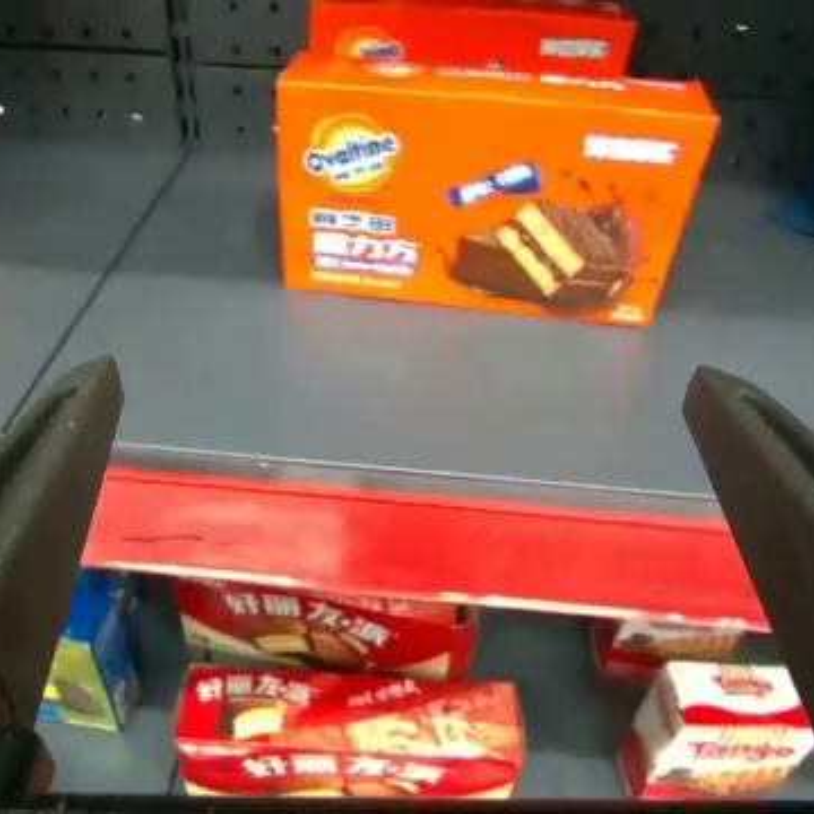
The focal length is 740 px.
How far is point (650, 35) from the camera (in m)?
0.464
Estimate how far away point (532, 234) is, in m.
0.319
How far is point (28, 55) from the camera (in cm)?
48.4
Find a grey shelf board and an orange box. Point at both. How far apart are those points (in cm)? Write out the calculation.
Grey shelf board: pixel (297, 385), depth ~ 30.7 cm
Orange box: pixel (487, 188), depth ~ 31.1 cm
Offset in the image plane ~ 11.4 cm
Depth offset = 31.1 - 30.7 = 0.4 cm
Distance = sqrt(offset in the image plane**2 + depth offset**2) = sqrt(11.4**2 + 0.4**2) = 11.4 cm
